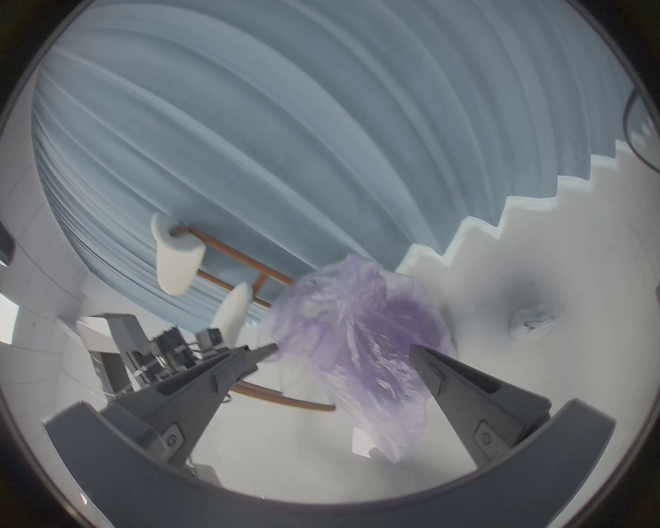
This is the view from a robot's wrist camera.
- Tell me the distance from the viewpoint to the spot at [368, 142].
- Roughly 316 mm
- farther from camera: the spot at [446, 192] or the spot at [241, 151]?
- The spot at [446, 192]
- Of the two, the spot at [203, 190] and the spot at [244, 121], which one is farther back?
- The spot at [203, 190]
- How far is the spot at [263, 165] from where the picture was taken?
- Roughly 364 mm
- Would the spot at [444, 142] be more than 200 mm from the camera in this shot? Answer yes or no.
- Yes
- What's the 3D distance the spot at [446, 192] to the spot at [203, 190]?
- Roughly 688 mm
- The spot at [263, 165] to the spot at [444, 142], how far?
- Roughly 423 mm
